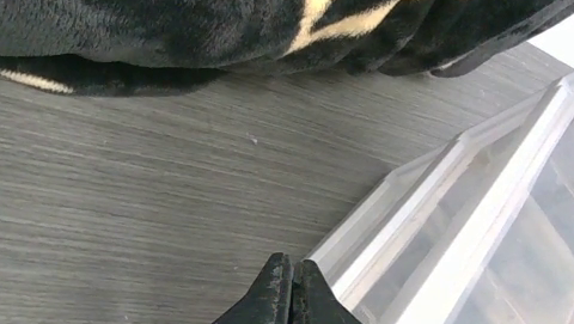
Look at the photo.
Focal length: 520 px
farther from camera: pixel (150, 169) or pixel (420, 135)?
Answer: pixel (420, 135)
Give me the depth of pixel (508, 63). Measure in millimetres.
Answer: around 550 mm
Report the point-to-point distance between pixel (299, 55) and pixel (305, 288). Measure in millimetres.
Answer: around 179 mm
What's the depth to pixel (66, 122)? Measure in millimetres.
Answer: around 260 mm
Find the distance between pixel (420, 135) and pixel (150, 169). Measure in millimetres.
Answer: around 230 mm
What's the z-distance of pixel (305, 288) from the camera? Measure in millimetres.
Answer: around 112 mm
